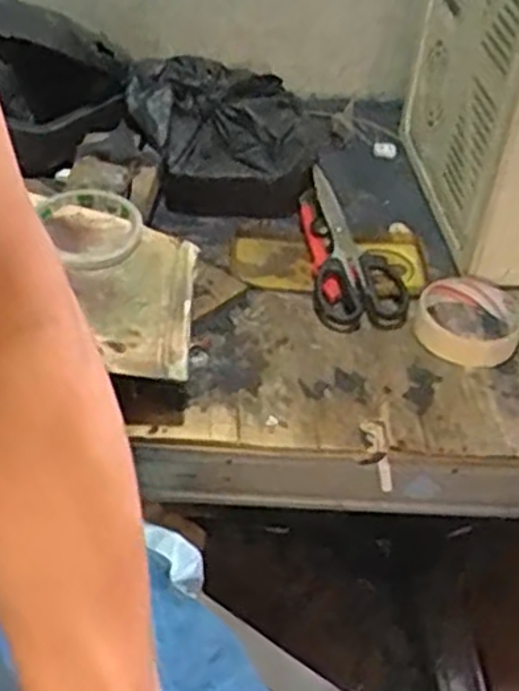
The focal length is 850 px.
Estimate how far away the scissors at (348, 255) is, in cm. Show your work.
Opposite edges: (319, 165), (322, 323)
Real span across the view ≈ 13.3 cm
Span in the image = sqrt((322 - 319)^2 + (323 - 165)^2) = 158 px
Distance from the camera = focal length * real span / span in the image = 850 * 13.3 / 158 = 71.6 cm
